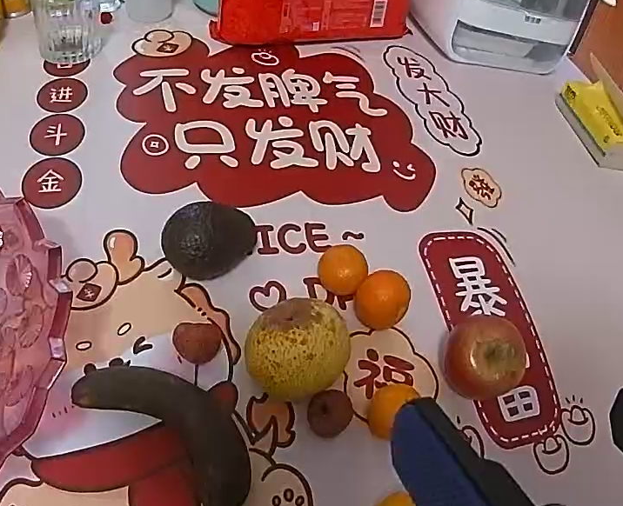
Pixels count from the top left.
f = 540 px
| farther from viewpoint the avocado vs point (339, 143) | point (339, 143) |
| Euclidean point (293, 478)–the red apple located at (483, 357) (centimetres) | 15.7 |
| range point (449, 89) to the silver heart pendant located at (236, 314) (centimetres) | not visible |
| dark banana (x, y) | (190, 435) |
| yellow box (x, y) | (600, 115) |
